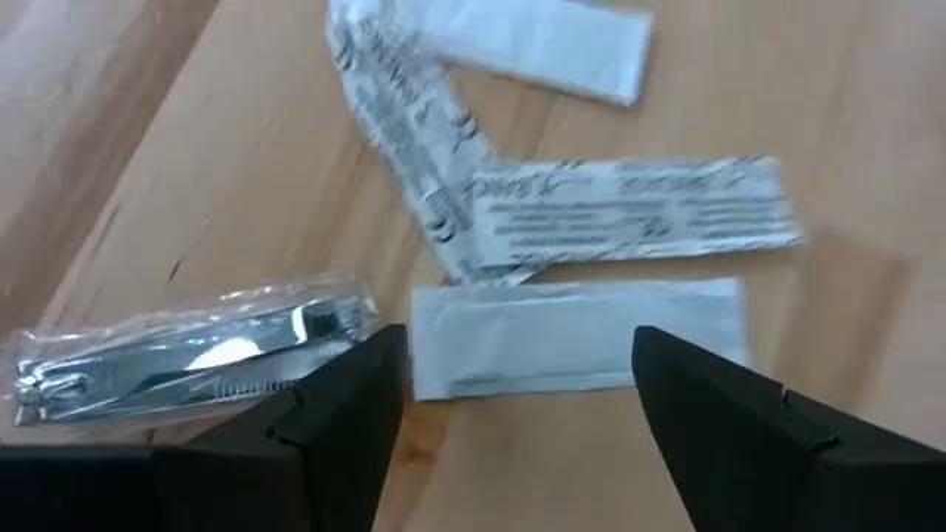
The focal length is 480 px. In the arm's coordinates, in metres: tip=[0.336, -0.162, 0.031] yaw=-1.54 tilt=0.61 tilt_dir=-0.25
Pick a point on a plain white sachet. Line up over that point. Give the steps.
Plain white sachet: pixel (577, 339)
Where the gripper would land: (504, 357)
Error right in the picture ≈ 0.020 m
Error up in the picture ≈ 0.004 m
Picture right, in the arm's axes = (cos(yaw), sin(yaw)) = (cos(-1.54), sin(-1.54)) = (0.031, -1.000)
Picture up, in the arm's axes = (-sin(yaw), cos(yaw)) = (1.000, 0.031)
Move = error right × picture right + error up × picture up = 0.020 × (0.031, -1.000) + 0.004 × (1.000, 0.031) = (0.005, -0.020) m
Goal = tip + move = (0.336, -0.162) + (0.005, -0.020) = (0.341, -0.182) m
Length of the move = √(0.005² + (-0.020)²) = 0.021 m
Already lined up (within 0.02 m)? 0.021 ≥ 0.02, so no
